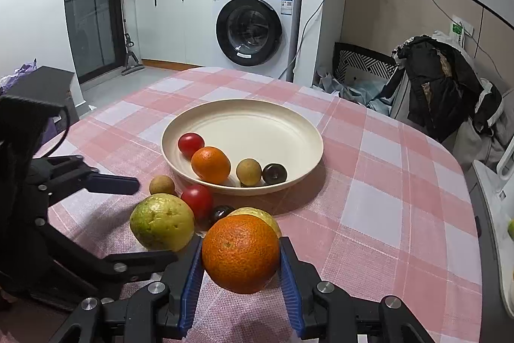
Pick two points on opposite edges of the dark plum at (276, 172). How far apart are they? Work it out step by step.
True span ≈ 2.6 cm
Endpoints: (262, 176), (286, 170)
Apparent span = √((286 − 262)² + (176 − 170)²) = 25 px
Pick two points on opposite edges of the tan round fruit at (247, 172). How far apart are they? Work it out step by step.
True span ≈ 2.6 cm
Endpoints: (235, 172), (261, 172)
Apparent span = 261 − 235 = 26 px
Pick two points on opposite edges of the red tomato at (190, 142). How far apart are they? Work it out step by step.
True span ≈ 3.0 cm
Endpoints: (181, 152), (198, 134)
Apparent span = √((198 − 181)² + (152 − 134)²) = 25 px
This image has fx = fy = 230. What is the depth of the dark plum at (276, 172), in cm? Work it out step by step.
Depth = focal length × true span ÷ apparent span = 230 × 2.6 ÷ 25 = 23.9 cm
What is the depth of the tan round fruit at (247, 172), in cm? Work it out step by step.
Depth = focal length × true span ÷ apparent span = 230 × 2.6 ÷ 26 = 23.0 cm
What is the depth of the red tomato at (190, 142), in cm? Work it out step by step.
Depth = focal length × true span ÷ apparent span = 230 × 3.0 ÷ 25 = 27.6 cm
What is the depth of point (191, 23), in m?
1.580
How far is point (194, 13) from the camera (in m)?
1.496
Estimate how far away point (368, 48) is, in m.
1.383
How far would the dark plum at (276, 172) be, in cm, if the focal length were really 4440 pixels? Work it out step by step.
Depth = focal length × true span ÷ apparent span = 4440 × 2.6 ÷ 25 = 461.8 cm
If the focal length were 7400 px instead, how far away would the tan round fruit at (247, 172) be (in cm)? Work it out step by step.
Depth = focal length × true span ÷ apparent span = 7400 × 2.6 ÷ 26 = 740.0 cm
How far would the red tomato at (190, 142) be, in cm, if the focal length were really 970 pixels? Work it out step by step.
Depth = focal length × true span ÷ apparent span = 970 × 3.0 ÷ 25 = 116.4 cm
